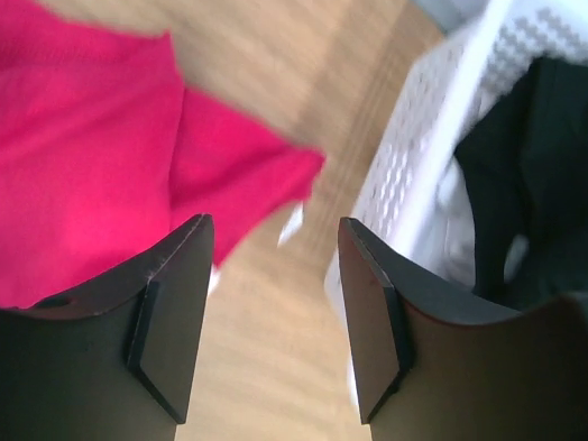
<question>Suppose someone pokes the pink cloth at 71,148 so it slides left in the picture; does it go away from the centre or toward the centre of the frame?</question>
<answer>away from the centre</answer>
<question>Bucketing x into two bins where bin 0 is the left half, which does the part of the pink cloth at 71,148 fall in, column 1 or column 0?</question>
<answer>column 0</answer>
